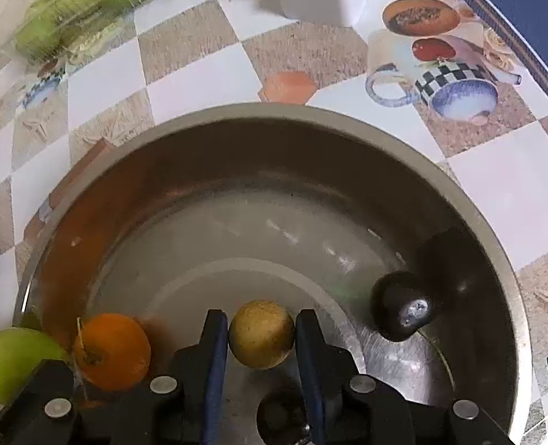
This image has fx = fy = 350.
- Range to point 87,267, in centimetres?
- 16.2 cm
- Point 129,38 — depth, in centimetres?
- 22.1 cm
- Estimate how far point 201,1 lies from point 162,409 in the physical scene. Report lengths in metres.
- 0.257 m
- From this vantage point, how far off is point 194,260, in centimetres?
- 16.0 cm
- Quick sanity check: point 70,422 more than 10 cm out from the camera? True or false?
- false
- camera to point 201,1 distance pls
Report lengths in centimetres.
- 21.5 cm
